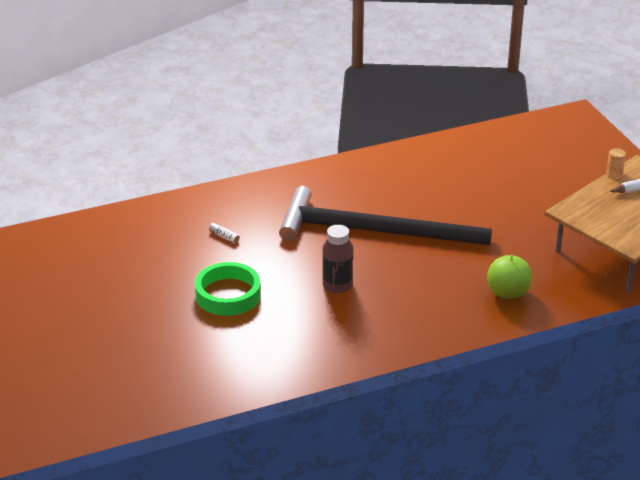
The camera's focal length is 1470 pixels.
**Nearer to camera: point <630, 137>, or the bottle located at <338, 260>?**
the bottle located at <338, 260>

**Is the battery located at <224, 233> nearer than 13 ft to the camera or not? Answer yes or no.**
yes

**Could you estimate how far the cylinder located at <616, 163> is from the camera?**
7.2 ft

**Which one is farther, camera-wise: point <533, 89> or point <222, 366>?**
point <533, 89>

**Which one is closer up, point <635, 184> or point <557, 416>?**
point <557, 416>

